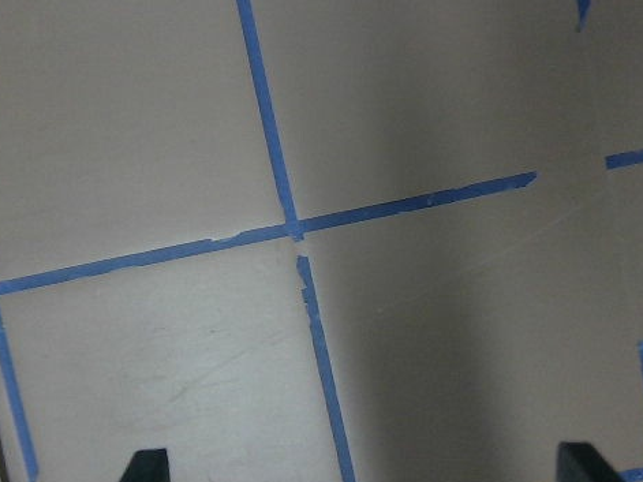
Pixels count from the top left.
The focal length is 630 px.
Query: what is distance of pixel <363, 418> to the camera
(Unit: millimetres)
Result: Maybe 489 millimetres.
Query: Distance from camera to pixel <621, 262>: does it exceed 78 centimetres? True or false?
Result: false
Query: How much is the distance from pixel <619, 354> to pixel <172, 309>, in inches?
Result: Looks like 13.4 inches.
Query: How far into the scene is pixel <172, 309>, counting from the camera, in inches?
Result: That's 19.0 inches.
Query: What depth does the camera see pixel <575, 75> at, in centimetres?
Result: About 46.9 centimetres.
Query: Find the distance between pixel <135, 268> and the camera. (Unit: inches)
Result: Approximately 18.9 inches.
